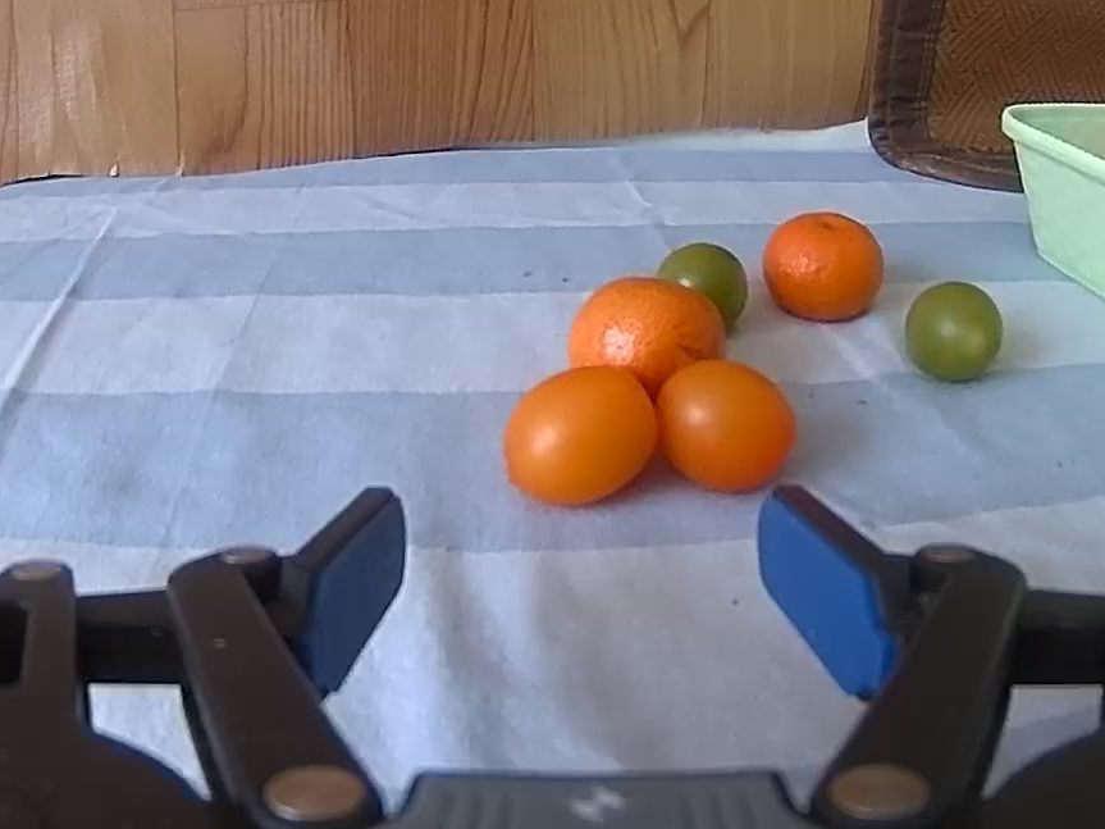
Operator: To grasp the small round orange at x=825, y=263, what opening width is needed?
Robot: about 3.9 cm
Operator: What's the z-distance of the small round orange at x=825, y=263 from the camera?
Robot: about 28.5 cm
